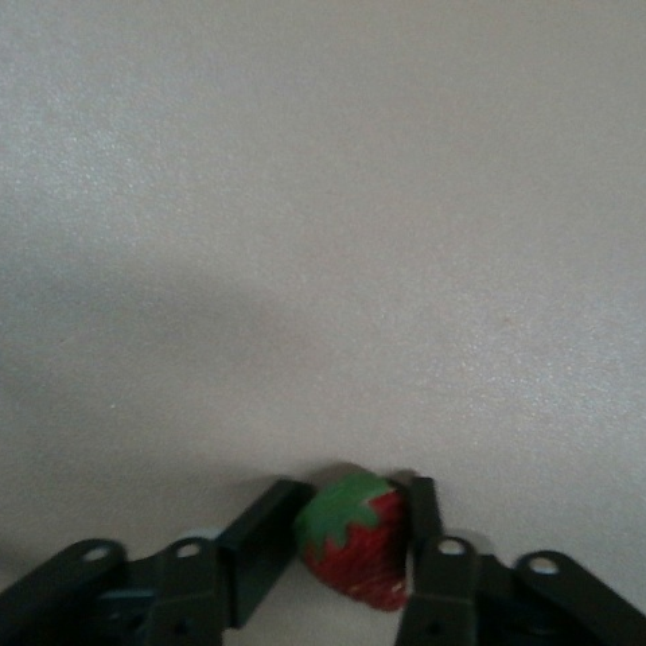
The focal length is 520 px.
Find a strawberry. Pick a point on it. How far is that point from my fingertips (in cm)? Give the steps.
Where the fingertips would meet: pixel (352, 526), depth ~ 16.4 cm
Strawberry: pixel (351, 547), depth ~ 13.1 cm
Forward = object depth - fingertip depth = 13.1 - 16.4 = -3.3 cm
Right of the fingertips ~ 0.2 cm
Down from the fingertips ~ -0.7 cm
Total distance = sqrt(forward**2 + right**2 + down**2) = sqrt((-3.3)**2 + 0.2**2 + (-0.7)**2) = 3.4 cm
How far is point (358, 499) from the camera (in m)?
0.14
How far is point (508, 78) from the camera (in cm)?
16.2
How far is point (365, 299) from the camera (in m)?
0.15
